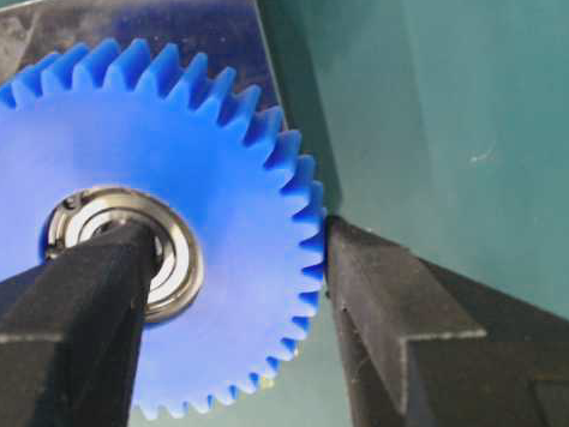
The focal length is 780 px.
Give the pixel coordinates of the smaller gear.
not visible
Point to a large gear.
(210, 178)
